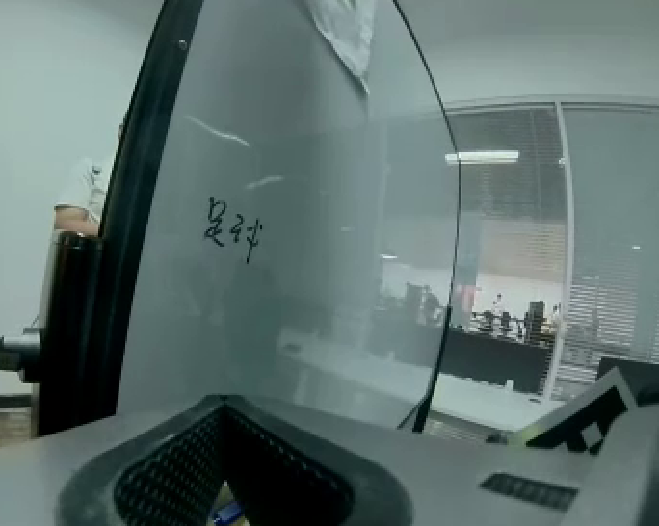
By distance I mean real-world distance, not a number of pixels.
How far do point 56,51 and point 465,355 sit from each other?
9.306ft

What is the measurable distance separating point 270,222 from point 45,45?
2.071 metres

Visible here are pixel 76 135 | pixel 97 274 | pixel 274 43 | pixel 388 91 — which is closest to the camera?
pixel 97 274

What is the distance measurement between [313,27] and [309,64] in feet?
0.136

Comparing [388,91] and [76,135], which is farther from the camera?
[76,135]

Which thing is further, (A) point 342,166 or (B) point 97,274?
(A) point 342,166

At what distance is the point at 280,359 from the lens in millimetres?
228

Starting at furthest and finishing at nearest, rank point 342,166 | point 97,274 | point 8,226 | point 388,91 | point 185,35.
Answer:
point 8,226
point 388,91
point 342,166
point 185,35
point 97,274

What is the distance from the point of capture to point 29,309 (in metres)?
1.011

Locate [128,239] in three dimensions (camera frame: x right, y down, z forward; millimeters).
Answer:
(-86, -10, 105)

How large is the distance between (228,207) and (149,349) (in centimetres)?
9.2

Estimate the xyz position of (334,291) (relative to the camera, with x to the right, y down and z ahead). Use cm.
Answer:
(0.5, 2.8, 29.2)

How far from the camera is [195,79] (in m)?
0.128

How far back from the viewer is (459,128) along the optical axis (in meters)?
1.881

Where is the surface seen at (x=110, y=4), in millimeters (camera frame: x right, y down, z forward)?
(-1296, -1810, 1161)

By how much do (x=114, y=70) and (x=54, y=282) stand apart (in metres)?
2.112

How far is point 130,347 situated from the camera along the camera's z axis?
112 mm

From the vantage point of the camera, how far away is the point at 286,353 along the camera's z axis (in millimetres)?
233

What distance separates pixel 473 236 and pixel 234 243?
6.043 ft

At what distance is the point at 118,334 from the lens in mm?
104

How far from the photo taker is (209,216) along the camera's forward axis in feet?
0.486

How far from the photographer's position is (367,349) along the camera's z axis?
393 mm

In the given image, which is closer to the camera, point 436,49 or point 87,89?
point 87,89
